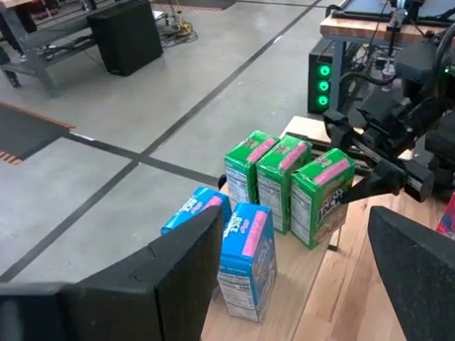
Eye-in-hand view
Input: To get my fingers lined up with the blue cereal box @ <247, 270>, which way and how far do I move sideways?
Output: 3.2 cm to the left
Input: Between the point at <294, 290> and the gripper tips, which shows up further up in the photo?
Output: the gripper tips
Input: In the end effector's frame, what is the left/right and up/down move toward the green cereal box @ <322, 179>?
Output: 4.9 cm to the right, 8.6 cm down
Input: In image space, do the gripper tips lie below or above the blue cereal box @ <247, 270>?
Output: above
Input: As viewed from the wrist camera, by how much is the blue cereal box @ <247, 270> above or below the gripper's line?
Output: 13.8 cm down
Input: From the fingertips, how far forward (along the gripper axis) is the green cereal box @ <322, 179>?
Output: 24.7 cm
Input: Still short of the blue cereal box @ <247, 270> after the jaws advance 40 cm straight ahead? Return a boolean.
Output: false
